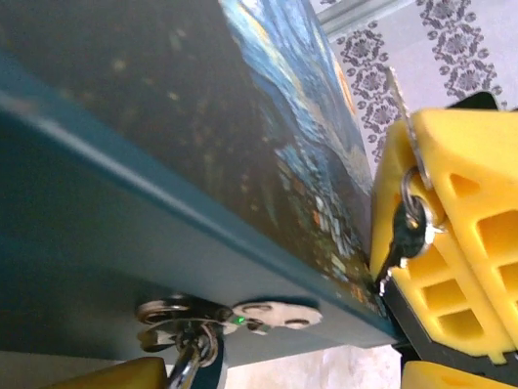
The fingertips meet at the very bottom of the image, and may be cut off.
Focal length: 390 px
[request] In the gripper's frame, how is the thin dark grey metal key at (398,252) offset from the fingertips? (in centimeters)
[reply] It's 2.7 centimeters to the right, 2.8 centimeters up and 1.4 centimeters forward.
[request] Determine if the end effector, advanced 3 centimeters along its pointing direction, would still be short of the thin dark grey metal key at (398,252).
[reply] no
